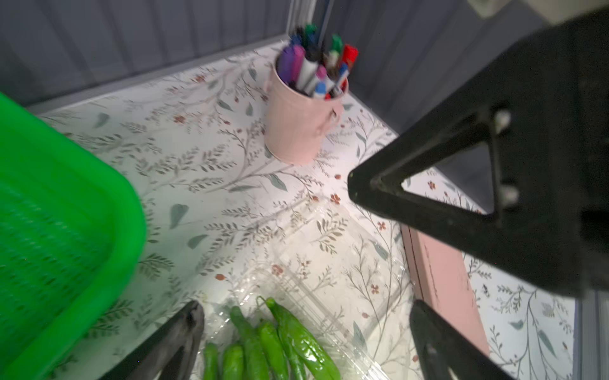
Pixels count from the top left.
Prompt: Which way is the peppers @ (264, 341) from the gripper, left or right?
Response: left

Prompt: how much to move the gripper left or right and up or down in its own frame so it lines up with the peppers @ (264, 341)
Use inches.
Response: left 1.5in; down 4.9in

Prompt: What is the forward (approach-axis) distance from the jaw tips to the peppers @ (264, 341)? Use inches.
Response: 2.2in

